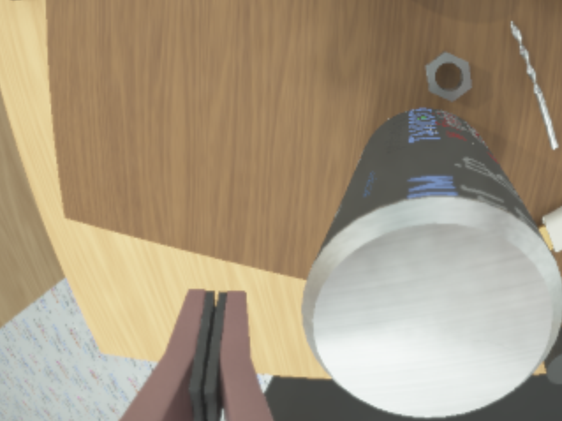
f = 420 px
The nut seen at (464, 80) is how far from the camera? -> The z-distance from the camera to the nut seen at (464, 80) is 16.6 centimetres.
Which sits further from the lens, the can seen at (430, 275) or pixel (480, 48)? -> Between pixel (480, 48) and the can seen at (430, 275), the greater distance from the camera belongs to pixel (480, 48).
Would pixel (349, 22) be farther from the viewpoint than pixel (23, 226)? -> no
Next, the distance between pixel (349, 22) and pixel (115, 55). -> Measured point to point, pixel (349, 22) and pixel (115, 55) are 13.5 centimetres apart.
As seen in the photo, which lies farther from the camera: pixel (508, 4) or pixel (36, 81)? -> Depth comparison of pixel (508, 4) and pixel (36, 81): the farther is pixel (36, 81).
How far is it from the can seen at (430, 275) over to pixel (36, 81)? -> The estimated distance from pixel (36, 81) to the can seen at (430, 275) is 27.8 centimetres.
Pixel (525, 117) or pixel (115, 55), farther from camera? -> Between pixel (525, 117) and pixel (115, 55), the one lying at greater depth is pixel (115, 55).
